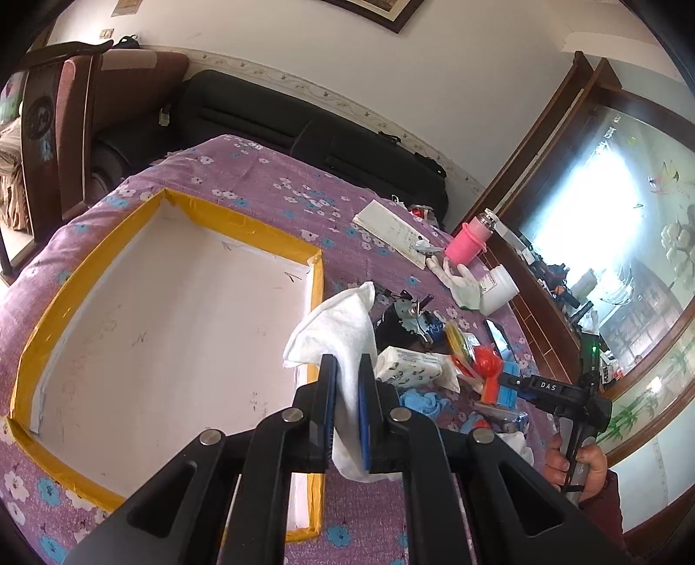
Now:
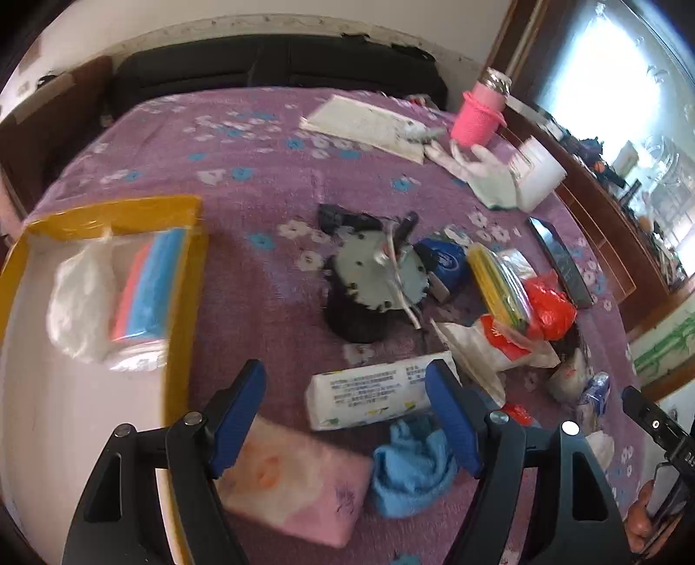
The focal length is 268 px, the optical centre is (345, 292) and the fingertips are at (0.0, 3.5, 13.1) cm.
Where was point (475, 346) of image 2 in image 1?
[447, 363]
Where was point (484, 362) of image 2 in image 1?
[451, 371]
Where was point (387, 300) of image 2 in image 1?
[413, 329]
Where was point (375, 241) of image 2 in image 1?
[409, 304]
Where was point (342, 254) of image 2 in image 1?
[396, 305]
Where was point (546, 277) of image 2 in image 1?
[488, 348]
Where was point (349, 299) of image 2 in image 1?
[399, 324]
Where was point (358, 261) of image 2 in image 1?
[402, 310]
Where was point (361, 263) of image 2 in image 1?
[403, 311]
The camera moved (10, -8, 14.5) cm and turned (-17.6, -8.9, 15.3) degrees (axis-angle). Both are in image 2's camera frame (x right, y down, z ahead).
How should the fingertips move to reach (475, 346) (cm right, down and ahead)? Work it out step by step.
In image 1: (447, 363)
Lens distortion: significant, but it mostly cancels in the depth
Corrected for the turn = (447, 363) rotated by (17.6, 8.9, -15.3) degrees = (501, 245)
Parallax in y = 245 − 346 = -101 px
Pixels from centre = 245 − 292 = -47 px
Depth = (focal length × move down − pixels from centre × move ahead) / parallax = (268 × (-8) − (-47) × 14.5) / (-101) = (-2144 − (-681.5)) / (-101) = -1462.5 / (-101) = 14.5 cm
Right of the camera ≈ 7.8 cm
Down from the camera ≈ 3.3 cm
From the fingertips = (right, down, depth) − fingertips = (7.8, 3.3, 14.5) − (0.0, 3.5, 13.1) = (7.8, -0.2, 1.4) cm
Between the fingers? no
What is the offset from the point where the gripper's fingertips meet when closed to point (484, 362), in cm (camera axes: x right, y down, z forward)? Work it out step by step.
In image 1: (451, 371)
Lens distortion: significant, but it mostly cancels in the depth
Corrected for the turn = (451, 371) rotated by (17.6, 8.9, -15.3) degrees = (506, 252)
Parallax in y = 252 − 362 = -110 px
Pixels from centre = 252 − 292 = -40 px
Depth = (focal length × move down − pixels from centre × move ahead) / parallax = (268 × (-8) − (-40) × 14.5) / (-110) = (-2144 − (-580)) / (-110) = -1564 / (-110) = 14.2 cm
Right of the camera ≈ 8.3 cm
Down from the camera ≈ 4.2 cm
From the fingertips = (right, down, depth) − fingertips = (8.3, 4.2, 14.2) − (0.0, 3.5, 13.1) = (8.3, 0.7, 1.1) cm
Between the fingers? no
